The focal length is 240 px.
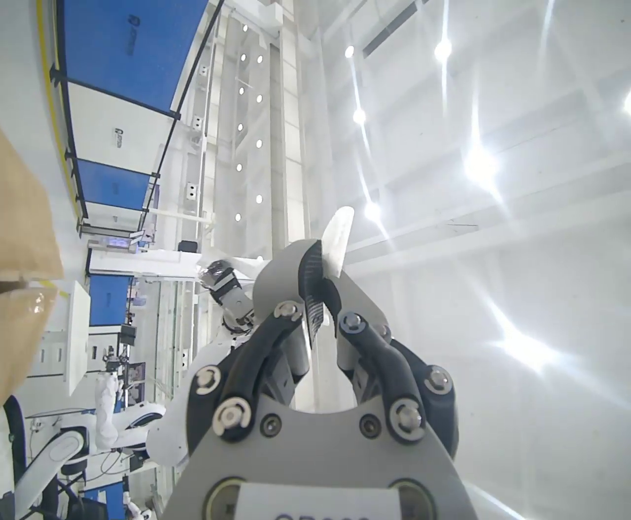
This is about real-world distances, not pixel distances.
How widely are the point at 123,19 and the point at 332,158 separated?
4.62 m

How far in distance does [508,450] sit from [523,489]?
1.857 feet

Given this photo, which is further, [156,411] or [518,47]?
[518,47]

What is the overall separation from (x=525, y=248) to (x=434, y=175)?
6.154ft

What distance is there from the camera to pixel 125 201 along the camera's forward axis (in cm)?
371.3

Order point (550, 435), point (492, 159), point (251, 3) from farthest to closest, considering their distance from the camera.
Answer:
point (251, 3)
point (492, 159)
point (550, 435)

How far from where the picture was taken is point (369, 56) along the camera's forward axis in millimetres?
5065

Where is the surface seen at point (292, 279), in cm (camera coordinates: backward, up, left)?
(-10.8, -0.9, 1.3)

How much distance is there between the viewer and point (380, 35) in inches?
187.10

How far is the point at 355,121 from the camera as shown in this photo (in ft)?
17.36

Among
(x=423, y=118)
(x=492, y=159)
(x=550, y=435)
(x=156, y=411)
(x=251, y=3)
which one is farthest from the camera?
(x=251, y=3)

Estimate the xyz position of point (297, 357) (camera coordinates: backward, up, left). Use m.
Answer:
(-0.093, -0.039, 0.010)

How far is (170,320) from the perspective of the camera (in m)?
6.58

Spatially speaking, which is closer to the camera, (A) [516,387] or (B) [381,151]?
(A) [516,387]

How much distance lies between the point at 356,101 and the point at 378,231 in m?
3.07

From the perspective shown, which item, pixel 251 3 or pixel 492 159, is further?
pixel 251 3

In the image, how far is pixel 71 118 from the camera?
227.2cm

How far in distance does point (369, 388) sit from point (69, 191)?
483.9cm

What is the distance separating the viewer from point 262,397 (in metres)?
0.07

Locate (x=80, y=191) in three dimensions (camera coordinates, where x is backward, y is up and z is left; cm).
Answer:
(-328.2, 101.5, 361.2)

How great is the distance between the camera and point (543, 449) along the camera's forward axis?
2797mm

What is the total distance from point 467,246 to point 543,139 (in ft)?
6.06

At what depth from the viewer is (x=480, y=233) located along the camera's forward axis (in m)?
3.70
